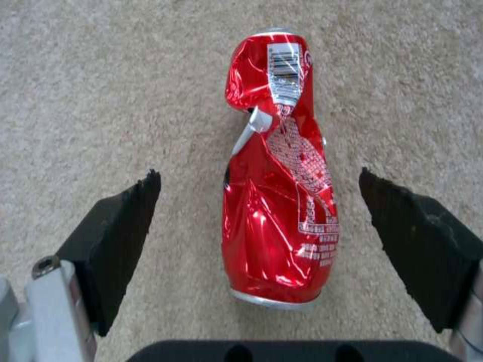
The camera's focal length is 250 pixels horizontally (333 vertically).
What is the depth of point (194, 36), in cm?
21.3
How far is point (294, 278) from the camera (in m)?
0.11
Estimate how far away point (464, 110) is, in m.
0.20
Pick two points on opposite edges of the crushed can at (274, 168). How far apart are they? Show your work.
True size ≈ 5.6 cm
Opposite edges: (227, 168), (327, 168)
Size in the image = 327 − 227 = 100 px
